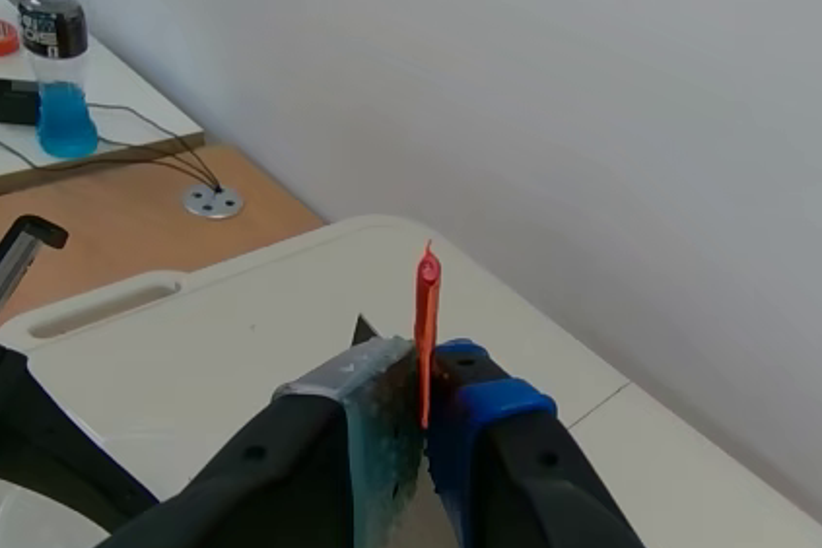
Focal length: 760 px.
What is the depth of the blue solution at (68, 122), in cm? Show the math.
True span ≈ 9.3 cm
Endpoints: (68, 82), (68, 158)
Span in pixels = 158 - 82 = 76 px
Distance from the camera = focal length * true span / span in pixels = 760 * 9.3 / 76 = 93.0 cm
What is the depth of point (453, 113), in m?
0.785
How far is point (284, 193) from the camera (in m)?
1.040
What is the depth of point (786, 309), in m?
0.636
